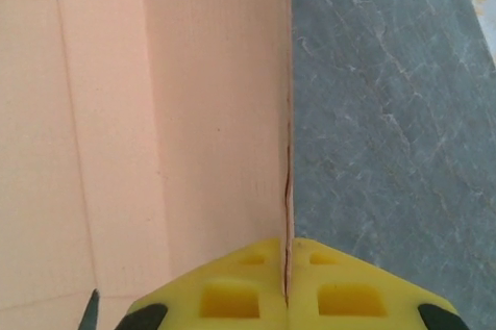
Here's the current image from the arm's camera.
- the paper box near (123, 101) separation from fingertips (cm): 13.1
